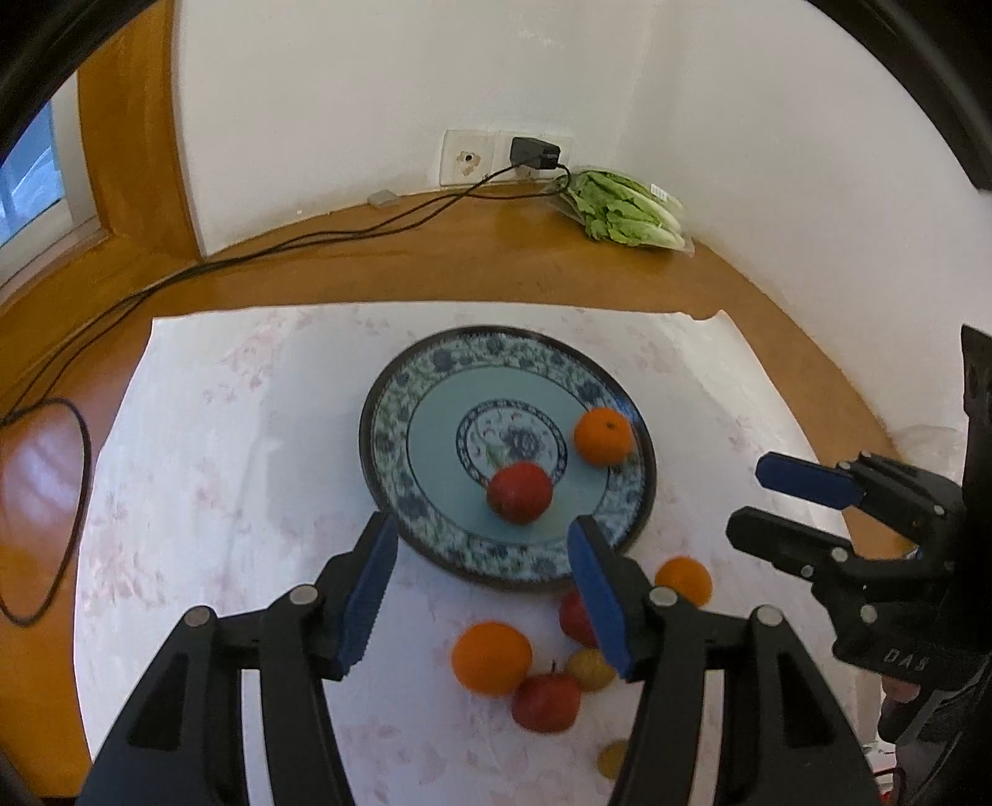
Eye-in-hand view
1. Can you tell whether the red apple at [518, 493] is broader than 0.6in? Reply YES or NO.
YES
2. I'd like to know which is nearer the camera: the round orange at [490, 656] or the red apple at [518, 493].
The round orange is closest.
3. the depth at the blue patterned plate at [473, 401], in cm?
It's 23.8cm away.
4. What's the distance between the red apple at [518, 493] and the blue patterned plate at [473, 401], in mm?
Roughly 78mm.
